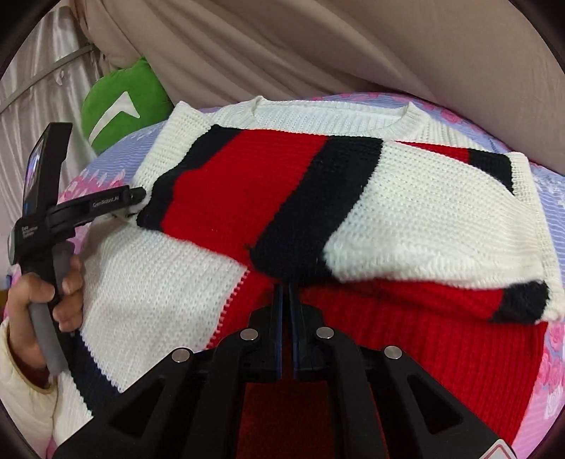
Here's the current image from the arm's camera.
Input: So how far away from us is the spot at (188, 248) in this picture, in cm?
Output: 16 cm
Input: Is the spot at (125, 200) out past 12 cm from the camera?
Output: Yes
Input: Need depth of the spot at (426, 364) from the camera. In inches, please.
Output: 3 in
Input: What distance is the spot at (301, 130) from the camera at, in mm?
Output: 216 mm
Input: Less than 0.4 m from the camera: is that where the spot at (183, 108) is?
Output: Yes
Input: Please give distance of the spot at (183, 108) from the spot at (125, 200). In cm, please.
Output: 14 cm
